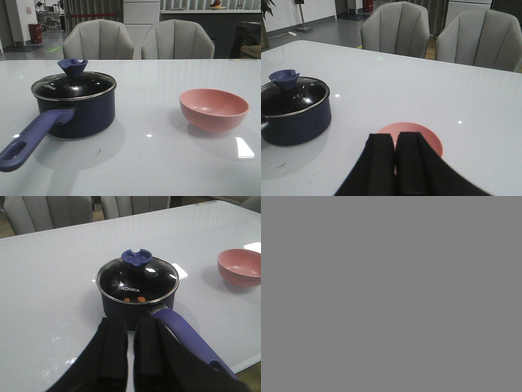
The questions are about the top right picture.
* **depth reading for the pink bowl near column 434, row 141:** 0.401 m
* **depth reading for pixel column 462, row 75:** 0.777 m
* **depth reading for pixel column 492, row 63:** 1.143 m
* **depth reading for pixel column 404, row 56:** 0.929 m
